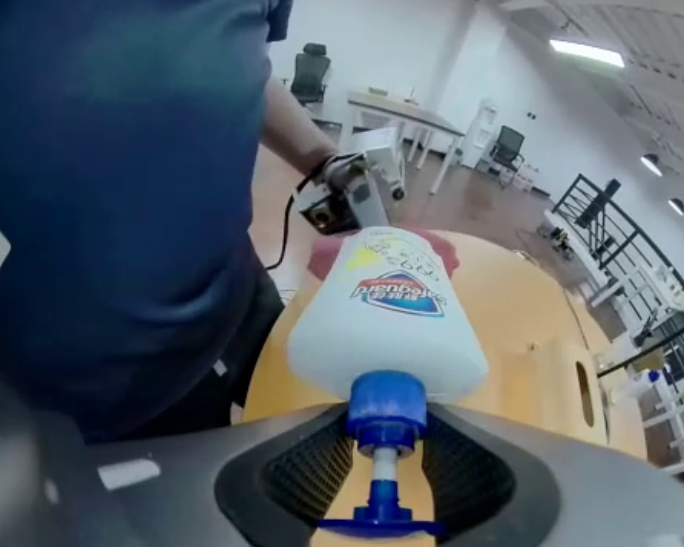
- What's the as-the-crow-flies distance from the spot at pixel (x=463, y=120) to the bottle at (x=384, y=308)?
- Best guess: 420.3 cm.
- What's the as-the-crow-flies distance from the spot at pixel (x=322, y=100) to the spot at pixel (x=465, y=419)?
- Best guess: 408.1 cm.
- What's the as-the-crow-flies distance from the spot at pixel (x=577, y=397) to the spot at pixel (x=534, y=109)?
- Best guess: 454.2 cm.
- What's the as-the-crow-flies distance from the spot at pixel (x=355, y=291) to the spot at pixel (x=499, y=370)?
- Best guess: 42.1 cm.
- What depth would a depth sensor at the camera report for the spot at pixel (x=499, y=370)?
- The camera is 35.5 cm from the spot at pixel (x=499, y=370).
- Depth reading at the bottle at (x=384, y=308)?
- Close to 9.8 cm.
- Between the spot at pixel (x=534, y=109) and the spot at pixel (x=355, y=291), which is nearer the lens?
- That's the spot at pixel (x=355, y=291).
